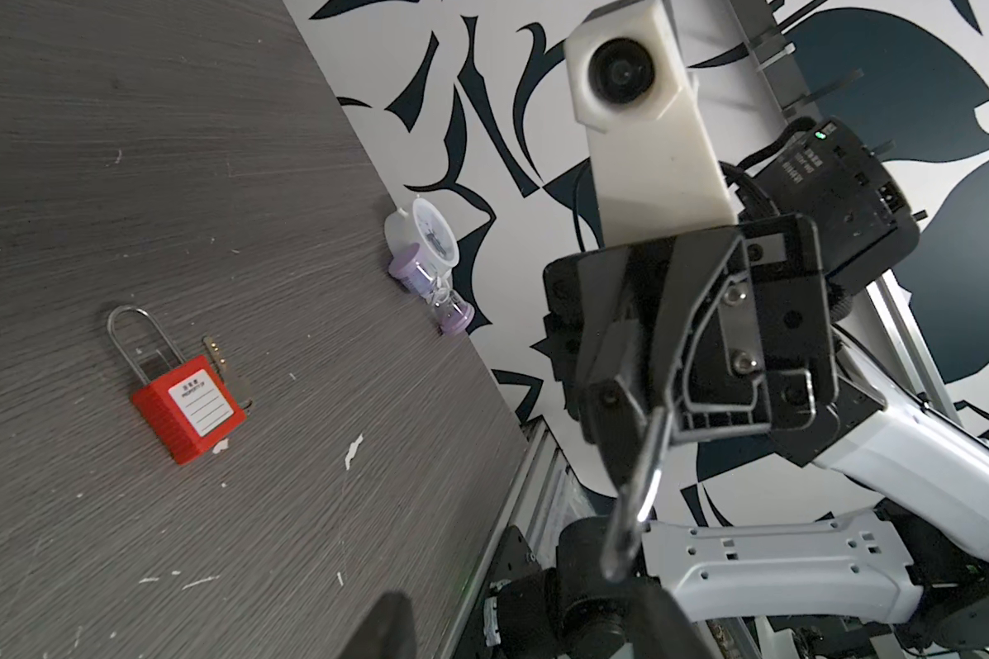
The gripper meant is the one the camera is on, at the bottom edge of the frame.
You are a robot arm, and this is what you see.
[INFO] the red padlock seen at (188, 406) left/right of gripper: left
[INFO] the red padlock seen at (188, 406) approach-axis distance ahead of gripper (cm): 19.3
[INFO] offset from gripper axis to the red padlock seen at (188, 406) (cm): 18.1 to the left / 9.6 down
